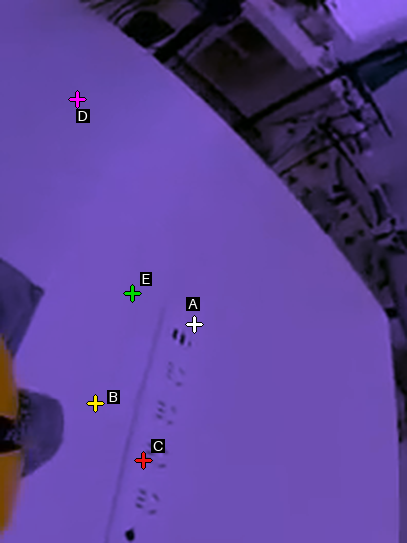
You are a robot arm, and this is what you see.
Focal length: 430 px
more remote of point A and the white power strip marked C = Point A
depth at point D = 496 mm
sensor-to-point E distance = 419 mm
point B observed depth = 332 mm
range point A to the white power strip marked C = 167 mm
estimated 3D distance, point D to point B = 370 mm
